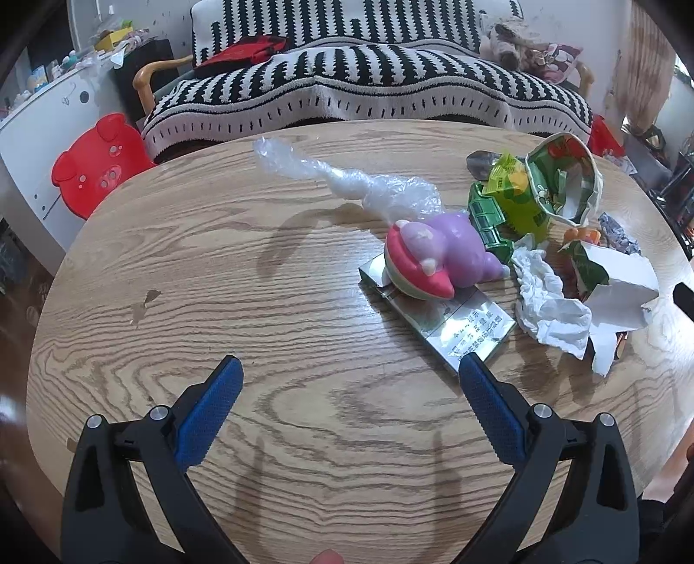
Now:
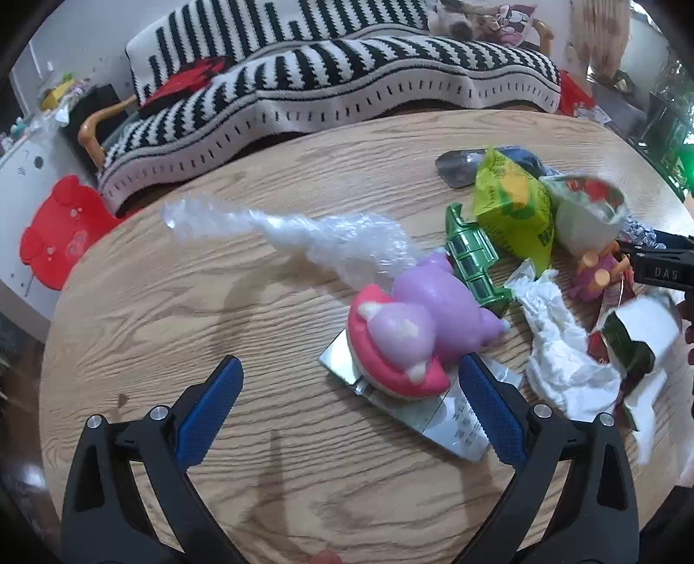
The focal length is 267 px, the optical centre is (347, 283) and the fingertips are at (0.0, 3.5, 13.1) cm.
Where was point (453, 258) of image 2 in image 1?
[471, 216]
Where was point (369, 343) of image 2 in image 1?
[400, 243]
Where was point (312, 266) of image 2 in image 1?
[363, 210]
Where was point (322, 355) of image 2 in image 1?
[361, 266]
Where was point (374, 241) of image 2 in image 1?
[417, 195]
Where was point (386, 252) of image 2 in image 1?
[425, 205]
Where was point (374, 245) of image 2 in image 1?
[417, 198]
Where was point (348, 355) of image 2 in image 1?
[384, 267]
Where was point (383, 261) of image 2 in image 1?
[422, 210]
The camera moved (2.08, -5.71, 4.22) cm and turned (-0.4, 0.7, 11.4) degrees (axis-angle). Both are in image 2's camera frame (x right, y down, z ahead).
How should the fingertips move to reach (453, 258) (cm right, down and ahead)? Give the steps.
In image 1: (471, 216)
Lens distortion: too large to triangulate
Estimated depth ≈ 14.8 cm
Right of the camera ≈ 6.2 cm
Down from the camera ≈ -1.4 cm
From the fingertips = (right, down, depth) − fingertips = (6.2, -1.4, 14.8) − (0.0, 3.5, 13.1) = (6.2, -4.9, 1.7) cm
Would closing now pinch that exact spot? no
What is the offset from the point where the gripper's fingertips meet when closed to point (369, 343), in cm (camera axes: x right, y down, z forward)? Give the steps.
In image 1: (400, 243)
Lens distortion: small
Corrected for the turn = (400, 243) rotated by (0.4, -0.7, -11.4) degrees = (388, 232)
Disparity in y = 232 − 343 = -111 px
Pixels from centre = 232 − 283 = -51 px
Depth = (focal length × move down − pixels from centre × move ahead) / disparity = (267 × (-5.71) − (-51) × 4.22) / (-111) = (-1524.57 − (-215.22)) / (-111) = -1309.35 / (-111) = 11.8 cm
Right of the camera = (x − centre x) × depth / focal length = (369 − 347) × 11.8 / 267 = 1.0 cm
Down from the camera = (y − centre y) × depth / focal length = (343 − 283) × 11.8 / 267 = 2.7 cm
From the fingertips = (right, down, depth) − fingertips = (1.0, 2.7, 11.8) − (0.0, 3.5, 13.1) = (1.0, -0.8, -1.3) cm
Would closing now pinch that exact spot? maybe
